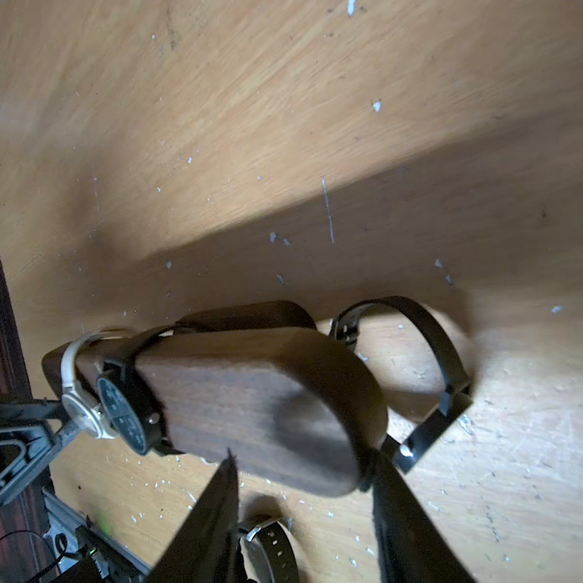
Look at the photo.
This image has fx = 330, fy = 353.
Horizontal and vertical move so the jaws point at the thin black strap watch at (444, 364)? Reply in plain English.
Approximately 2.2 inches right and 0.4 inches up.
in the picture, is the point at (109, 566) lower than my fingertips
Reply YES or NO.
YES.
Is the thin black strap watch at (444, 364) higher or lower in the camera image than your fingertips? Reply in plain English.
The thin black strap watch at (444, 364) is higher in the camera image.
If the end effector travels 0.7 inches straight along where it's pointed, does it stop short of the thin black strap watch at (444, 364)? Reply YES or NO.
YES
